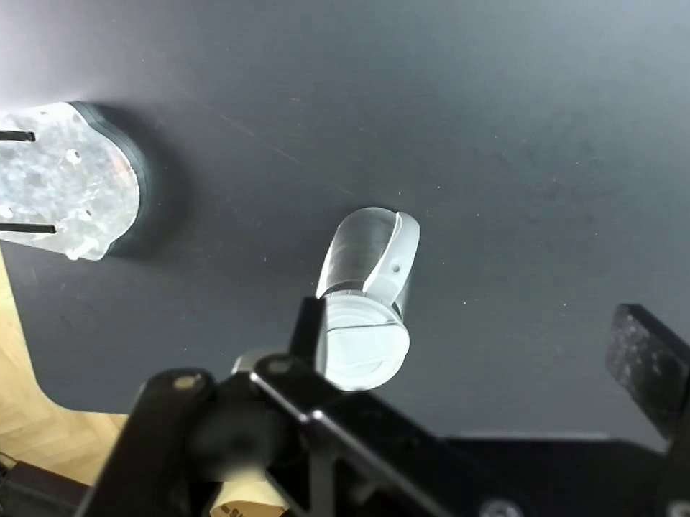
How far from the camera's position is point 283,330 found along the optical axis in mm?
707

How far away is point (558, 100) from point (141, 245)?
0.527m

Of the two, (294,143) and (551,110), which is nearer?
(551,110)

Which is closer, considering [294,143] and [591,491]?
[591,491]

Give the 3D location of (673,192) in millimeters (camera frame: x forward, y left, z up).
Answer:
(567, -364, 73)

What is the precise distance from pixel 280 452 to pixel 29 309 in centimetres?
75.0

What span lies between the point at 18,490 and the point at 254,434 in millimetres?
2154

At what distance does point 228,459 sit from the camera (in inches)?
4.52

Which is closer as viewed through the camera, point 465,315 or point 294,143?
point 294,143

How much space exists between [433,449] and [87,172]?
0.646m

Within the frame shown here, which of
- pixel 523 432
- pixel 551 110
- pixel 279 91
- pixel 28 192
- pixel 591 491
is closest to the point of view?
pixel 591 491

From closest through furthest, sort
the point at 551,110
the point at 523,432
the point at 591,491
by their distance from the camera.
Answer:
the point at 591,491 < the point at 551,110 < the point at 523,432

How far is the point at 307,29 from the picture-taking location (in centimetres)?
56.7

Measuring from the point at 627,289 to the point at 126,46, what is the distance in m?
0.641

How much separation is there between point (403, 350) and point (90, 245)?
17.79 inches

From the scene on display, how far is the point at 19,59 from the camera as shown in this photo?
2.030 ft

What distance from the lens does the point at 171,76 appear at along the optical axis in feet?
1.984

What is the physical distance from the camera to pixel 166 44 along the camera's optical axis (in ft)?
1.944

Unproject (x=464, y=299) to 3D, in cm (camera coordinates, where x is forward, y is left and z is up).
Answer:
(65.1, -15.0, -5.2)

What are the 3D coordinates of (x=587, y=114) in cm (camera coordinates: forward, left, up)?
(55.2, -25.9, 15.4)

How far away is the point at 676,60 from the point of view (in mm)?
522

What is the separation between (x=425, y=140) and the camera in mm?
588

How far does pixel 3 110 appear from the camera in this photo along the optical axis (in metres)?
0.643
